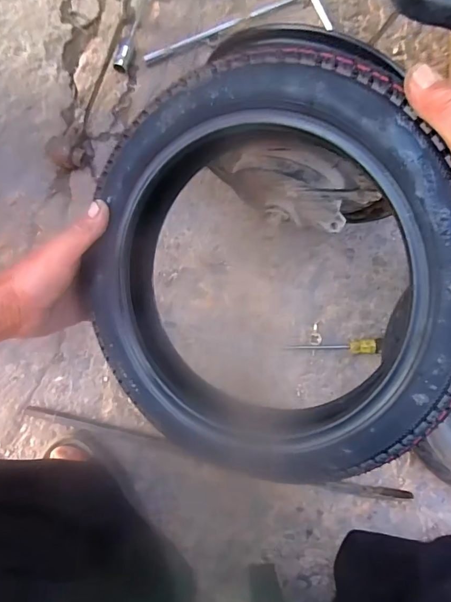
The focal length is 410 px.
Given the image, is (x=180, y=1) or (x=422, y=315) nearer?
(x=422, y=315)

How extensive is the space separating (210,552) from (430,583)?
1.049 ft

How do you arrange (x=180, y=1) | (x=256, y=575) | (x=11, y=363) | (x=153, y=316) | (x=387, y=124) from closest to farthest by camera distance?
(x=387, y=124) → (x=153, y=316) → (x=256, y=575) → (x=11, y=363) → (x=180, y=1)

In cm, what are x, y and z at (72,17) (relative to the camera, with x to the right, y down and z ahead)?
(-24.2, -44.4, 69.1)

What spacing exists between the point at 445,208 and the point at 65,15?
69.7 centimetres

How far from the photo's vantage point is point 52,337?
60.7 centimetres

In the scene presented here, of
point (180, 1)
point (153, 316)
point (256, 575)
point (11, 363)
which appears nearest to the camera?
point (153, 316)

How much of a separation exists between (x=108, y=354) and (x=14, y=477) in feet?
0.455

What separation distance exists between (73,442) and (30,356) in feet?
0.480

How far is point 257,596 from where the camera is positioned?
526 millimetres

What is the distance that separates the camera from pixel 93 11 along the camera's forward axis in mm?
693

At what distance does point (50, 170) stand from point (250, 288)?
363 mm

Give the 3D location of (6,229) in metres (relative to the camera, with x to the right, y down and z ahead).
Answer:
(-0.337, -0.106, 0.644)

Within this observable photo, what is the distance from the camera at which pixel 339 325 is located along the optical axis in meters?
0.587

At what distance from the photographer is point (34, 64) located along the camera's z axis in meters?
0.678

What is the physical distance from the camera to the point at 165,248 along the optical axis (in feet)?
2.046

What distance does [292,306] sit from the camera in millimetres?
606

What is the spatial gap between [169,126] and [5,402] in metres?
0.478

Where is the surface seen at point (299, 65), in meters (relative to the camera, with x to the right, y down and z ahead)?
(0.051, -0.159, 0.295)

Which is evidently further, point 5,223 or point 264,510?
point 5,223

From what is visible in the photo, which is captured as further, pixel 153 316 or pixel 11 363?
pixel 11 363

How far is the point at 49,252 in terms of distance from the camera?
0.360 m

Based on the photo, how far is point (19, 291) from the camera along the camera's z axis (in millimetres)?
357
